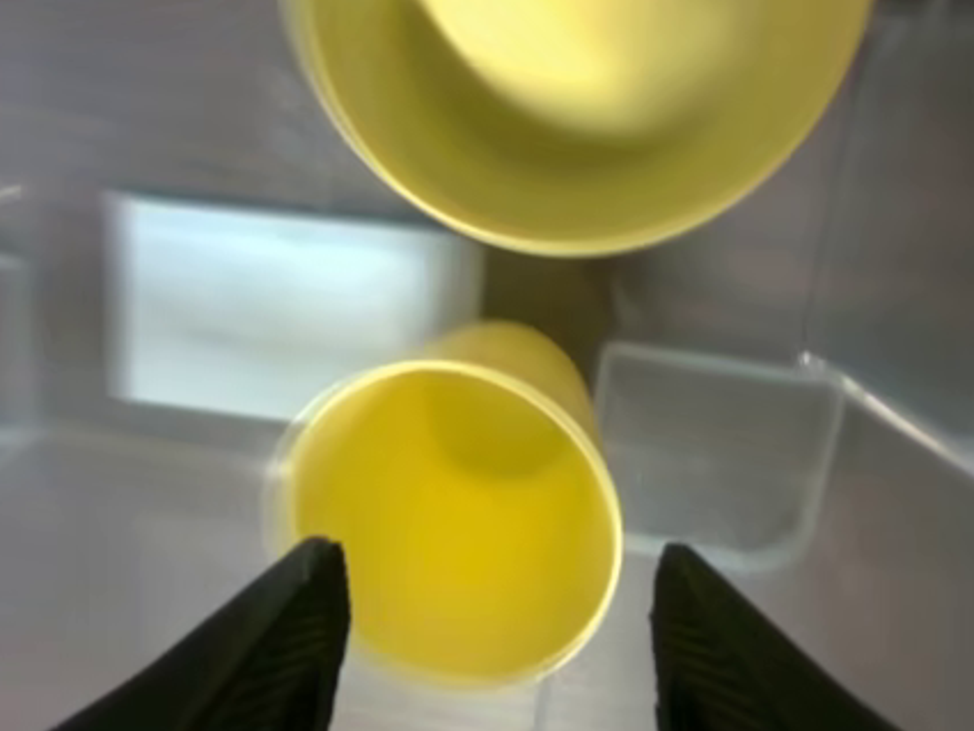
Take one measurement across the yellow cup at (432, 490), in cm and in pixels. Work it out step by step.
True size: about 8.3 cm
Endpoints: (343, 385), (571, 654)
Apparent size = sqrt((571 - 343)^2 + (654 - 385)^2) = 353 px
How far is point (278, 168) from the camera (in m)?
0.24
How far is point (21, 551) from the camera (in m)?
0.29
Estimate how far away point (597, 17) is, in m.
0.20
